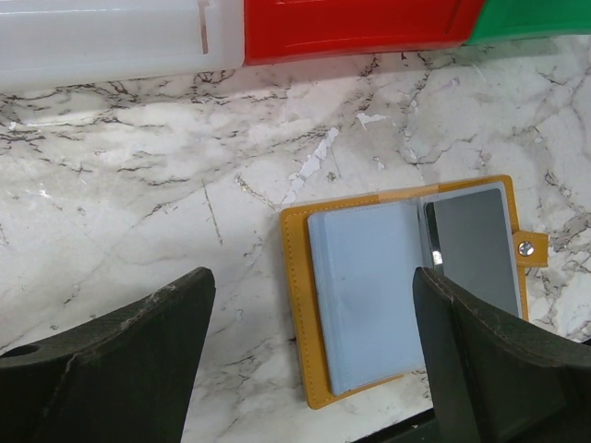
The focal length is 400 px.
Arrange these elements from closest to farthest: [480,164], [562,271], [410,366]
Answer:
1. [410,366]
2. [480,164]
3. [562,271]

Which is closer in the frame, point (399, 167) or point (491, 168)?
point (399, 167)

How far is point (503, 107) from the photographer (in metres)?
0.249

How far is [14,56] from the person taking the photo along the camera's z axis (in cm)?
14.3

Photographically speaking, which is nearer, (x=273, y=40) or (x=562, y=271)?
(x=273, y=40)

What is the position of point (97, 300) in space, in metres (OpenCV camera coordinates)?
(-0.085, 0.034, 0.182)

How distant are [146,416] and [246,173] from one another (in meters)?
0.126

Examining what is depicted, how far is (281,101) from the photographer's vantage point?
206 millimetres

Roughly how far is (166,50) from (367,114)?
109 millimetres

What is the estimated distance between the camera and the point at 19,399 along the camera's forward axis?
5.9cm

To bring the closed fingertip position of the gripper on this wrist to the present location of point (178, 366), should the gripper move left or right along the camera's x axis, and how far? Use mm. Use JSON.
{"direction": "left", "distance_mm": 40}

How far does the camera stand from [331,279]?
20.5cm

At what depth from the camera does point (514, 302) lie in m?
0.237

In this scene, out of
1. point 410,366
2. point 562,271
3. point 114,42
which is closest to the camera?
point 114,42

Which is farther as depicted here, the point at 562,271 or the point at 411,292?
the point at 562,271

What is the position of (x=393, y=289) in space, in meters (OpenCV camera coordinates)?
(0.055, 0.038, 0.220)

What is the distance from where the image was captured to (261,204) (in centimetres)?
20.3

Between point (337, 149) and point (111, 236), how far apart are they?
11.7cm

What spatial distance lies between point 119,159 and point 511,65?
0.242 m

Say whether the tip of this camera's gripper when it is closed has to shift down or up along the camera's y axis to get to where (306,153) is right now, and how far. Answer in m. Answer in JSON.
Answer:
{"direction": "up", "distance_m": 0.056}

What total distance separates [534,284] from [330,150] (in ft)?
0.562

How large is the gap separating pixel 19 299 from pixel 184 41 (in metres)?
0.124

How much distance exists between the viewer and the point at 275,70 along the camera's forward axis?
205 millimetres

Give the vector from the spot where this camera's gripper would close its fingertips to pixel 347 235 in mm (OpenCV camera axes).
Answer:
(20, -13, 60)

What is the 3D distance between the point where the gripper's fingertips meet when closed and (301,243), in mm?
53

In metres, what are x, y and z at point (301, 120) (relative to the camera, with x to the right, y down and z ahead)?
(0.004, -0.053, 0.209)

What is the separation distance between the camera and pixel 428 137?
0.232m
